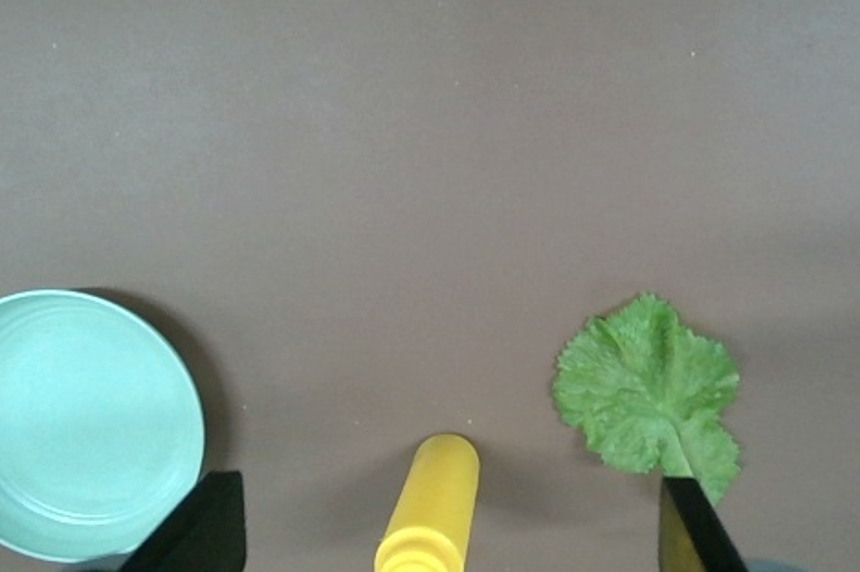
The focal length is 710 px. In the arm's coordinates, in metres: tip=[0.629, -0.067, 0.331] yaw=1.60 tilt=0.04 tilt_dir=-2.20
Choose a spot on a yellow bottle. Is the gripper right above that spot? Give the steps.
Yellow bottle: at (420, 556)
Spot straight below the gripper: (500, 276)
Gap right in the image ≈ -0.039 m
Gap up in the image ≈ -0.124 m
Image right, in the arm's axes = (cos(yaw), sin(yaw)) = (cos(1.60), sin(1.60)) = (-0.029, 1.000)
Image up, in the arm's axes = (-sin(yaw), cos(yaw)) = (-1.000, -0.029)
Move = gap right × image right + gap up × image up = -0.039 × (-0.029, 1.000) + (-0.124) × (-1.000, -0.029) = (0.125, -0.035) m
Goal = tip + move = (0.629, -0.067) + (0.125, -0.035) = (0.754, -0.102) m
Length of the move = √(0.125² + (-0.035)²) = 0.130 m
Lined up (within 0.02 m)? 0.130 ≥ 0.02, so no
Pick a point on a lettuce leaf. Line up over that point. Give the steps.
Lettuce leaf: at (644, 385)
Spot straight below the gripper: (500, 276)
Gap right in the image ≈ 0.099 m
Gap up in the image ≈ -0.076 m
Image right, in the arm's axes = (cos(yaw), sin(yaw)) = (cos(1.60), sin(1.60)) = (-0.029, 1.000)
Image up, in the arm's axes = (-sin(yaw), cos(yaw)) = (-1.000, -0.029)
Move = gap right × image right + gap up × image up = 0.099 × (-0.029, 1.000) + (-0.076) × (-1.000, -0.029) = (0.073, 0.101) m
Goal = tip + move = (0.629, -0.067) + (0.073, 0.101) = (0.702, 0.034) m
Length of the move = √(0.073² + 0.101²) = 0.125 m
Lined up already (within 0.02 m)? 0.125 ≥ 0.02, so no
